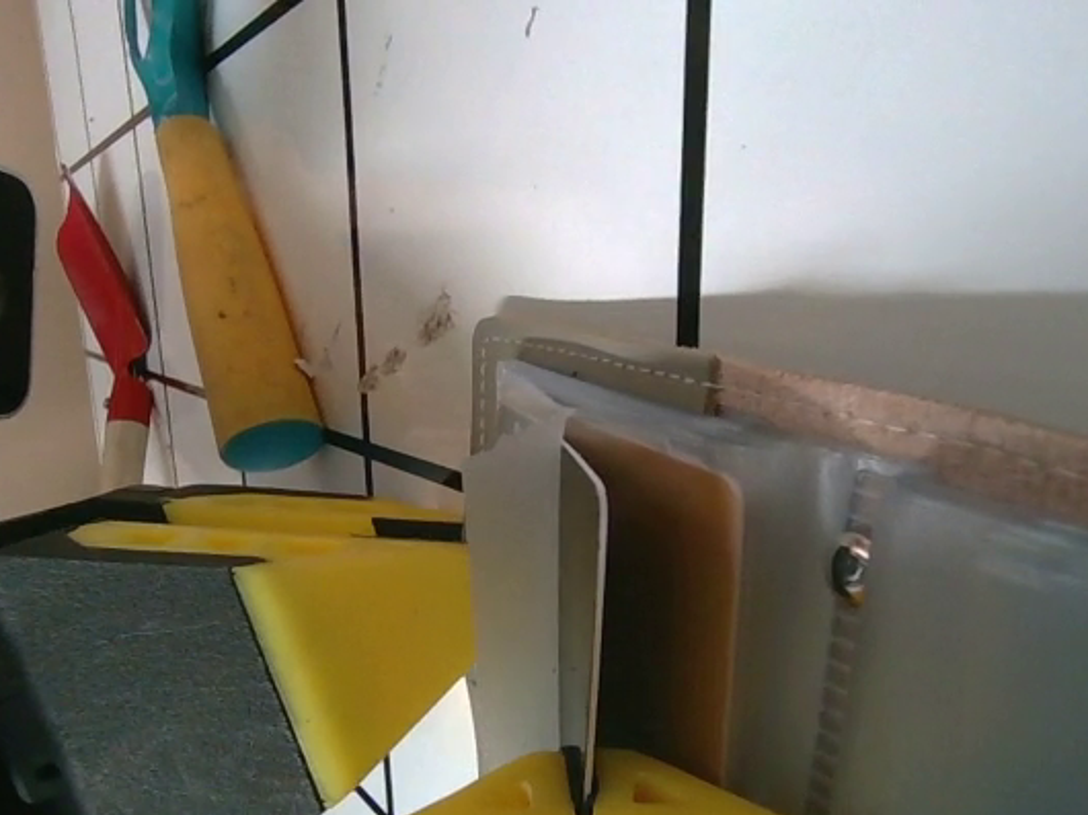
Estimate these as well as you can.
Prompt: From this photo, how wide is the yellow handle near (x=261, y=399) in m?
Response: 0.022 m

